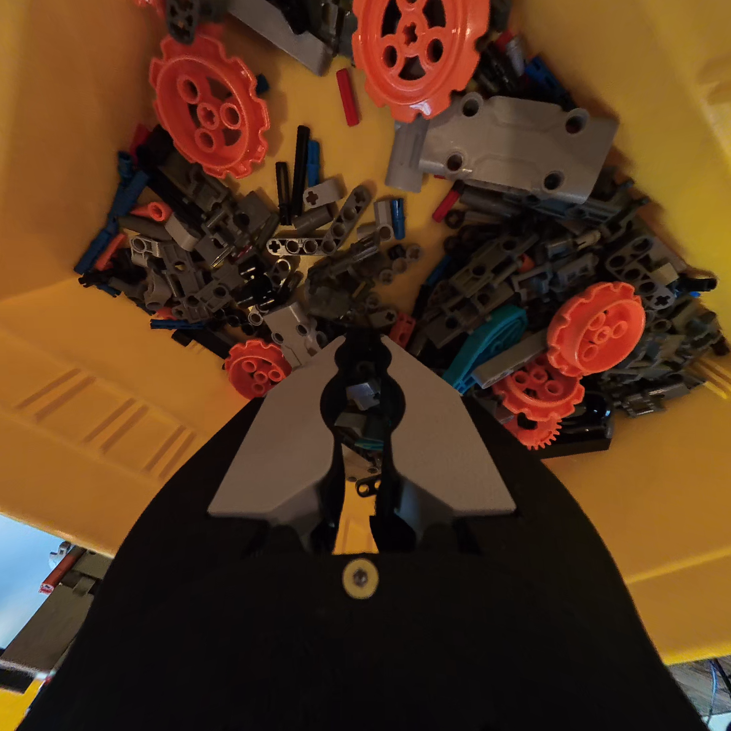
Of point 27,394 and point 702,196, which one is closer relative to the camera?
point 702,196

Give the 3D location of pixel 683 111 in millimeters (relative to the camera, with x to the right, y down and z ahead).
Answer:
(80, -64, 77)

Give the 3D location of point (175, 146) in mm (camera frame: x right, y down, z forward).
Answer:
(-72, -83, 116)

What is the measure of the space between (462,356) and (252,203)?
0.11m

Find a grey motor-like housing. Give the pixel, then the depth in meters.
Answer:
(510, 146), 0.099 meters

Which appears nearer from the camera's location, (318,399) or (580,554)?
(580,554)

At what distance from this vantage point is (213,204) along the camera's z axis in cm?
13.0

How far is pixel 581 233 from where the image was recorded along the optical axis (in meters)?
0.12

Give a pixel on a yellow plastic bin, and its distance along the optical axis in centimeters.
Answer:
[98,415], 12.3 centimeters

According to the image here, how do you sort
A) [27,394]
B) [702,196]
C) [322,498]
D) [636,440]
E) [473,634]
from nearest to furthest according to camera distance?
1. [473,634]
2. [322,498]
3. [702,196]
4. [27,394]
5. [636,440]

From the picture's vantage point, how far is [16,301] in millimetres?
127

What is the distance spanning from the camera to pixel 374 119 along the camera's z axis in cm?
11.6

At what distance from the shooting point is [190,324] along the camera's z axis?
0.16 meters

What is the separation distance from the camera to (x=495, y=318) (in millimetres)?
128

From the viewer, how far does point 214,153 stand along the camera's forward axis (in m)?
0.12

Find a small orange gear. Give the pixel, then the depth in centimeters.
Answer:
[257,368], 15.5 centimeters

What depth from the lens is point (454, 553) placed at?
0.05 metres

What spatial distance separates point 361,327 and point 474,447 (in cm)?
8.3

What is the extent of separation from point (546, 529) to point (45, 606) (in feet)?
0.86

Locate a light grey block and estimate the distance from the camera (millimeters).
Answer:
(294, 326), 144 millimeters

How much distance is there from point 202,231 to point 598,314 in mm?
166
